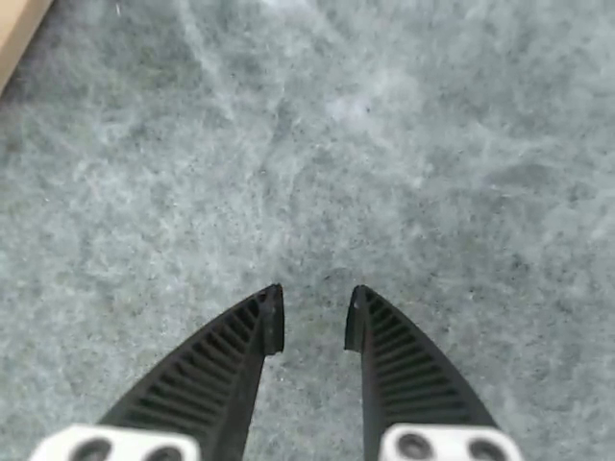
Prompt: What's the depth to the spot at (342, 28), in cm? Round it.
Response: Depth: 13 centimetres.

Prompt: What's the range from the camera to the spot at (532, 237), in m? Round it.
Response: Estimated at 0.14 metres.

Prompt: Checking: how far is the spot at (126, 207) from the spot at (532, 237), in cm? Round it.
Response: I'd say 13 centimetres.

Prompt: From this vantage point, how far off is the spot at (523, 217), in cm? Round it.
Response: It's 14 centimetres away.

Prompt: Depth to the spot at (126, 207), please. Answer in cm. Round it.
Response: Approximately 13 centimetres.

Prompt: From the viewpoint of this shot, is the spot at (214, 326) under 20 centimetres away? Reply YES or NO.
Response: YES.

